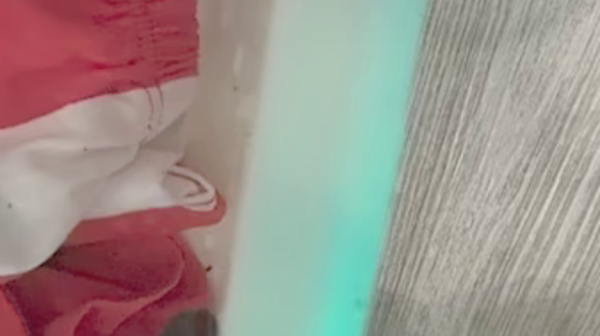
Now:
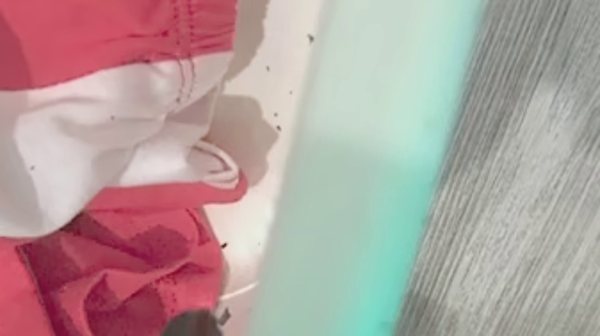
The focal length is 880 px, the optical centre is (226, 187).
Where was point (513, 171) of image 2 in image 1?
[474, 155]
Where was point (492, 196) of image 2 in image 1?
[452, 183]
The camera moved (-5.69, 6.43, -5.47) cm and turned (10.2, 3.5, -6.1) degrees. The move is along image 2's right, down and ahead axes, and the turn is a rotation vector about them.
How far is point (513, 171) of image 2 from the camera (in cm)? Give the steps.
In image 1: (474, 155)
Lens distortion: small
Corrected for the turn = (474, 155) rotated by (-10.2, -3.5, 6.1) degrees = (413, 335)
Shift in y = 335 - 171 = 164 px
Pixels from centre = 335 - 187 = 148 px
Depth = (focal length * move down - pixels from centre * move ahead) / shift = (880 * 6.43 - 148 * (-5.47)) / 164 = (5658.4 - (-809.56)) / 164 = 6467.96 / 164 = 39.4 cm
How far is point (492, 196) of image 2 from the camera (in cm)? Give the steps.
In image 1: (452, 183)
Lens distortion: small
Corrected for the turn = (452, 183) rotated by (-10.2, -3.5, 6.1) degrees = (390, 361)
Shift in y = 361 - 196 = 165 px
Pixels from centre = 361 - 187 = 174 px
Depth = (focal length * move down - pixels from centre * move ahead) / shift = (880 * 6.43 - 174 * (-5.47)) / 165 = (5658.4 - (-951.78)) / 165 = 6610.18 / 165 = 40.1 cm
